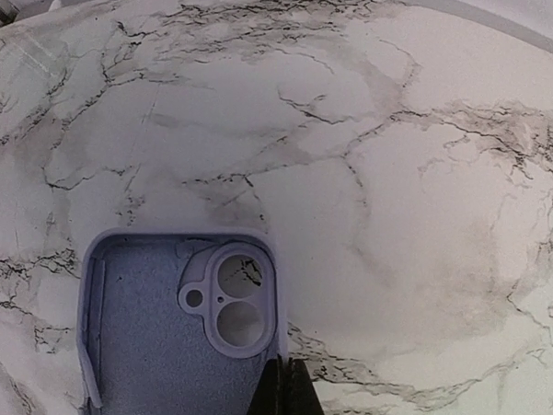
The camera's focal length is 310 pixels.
the spot at (x=211, y=39) further from lens than the spot at (x=224, y=281)
(Y/N) Y
How far back from the lens is the spot at (x=192, y=120)? Tell me briefly. It's about 5.1 in away.
Distance of the spot at (x=522, y=100) from the lens? Tell me briefly. 4.9 in, roughly.
In this image, is the spot at (x=382, y=56) over 4 in away from the camera? (Y/N) Y
what is distance of the spot at (x=33, y=316) to the camera
Tell me briefly. Depth: 4.8 in.
